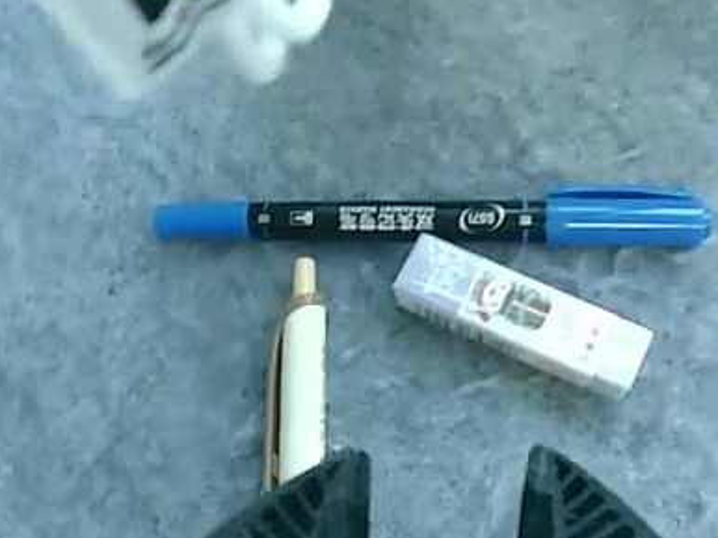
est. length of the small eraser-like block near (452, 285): 6 centimeters
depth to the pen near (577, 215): 21 centimeters
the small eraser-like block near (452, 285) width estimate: 2 centimeters
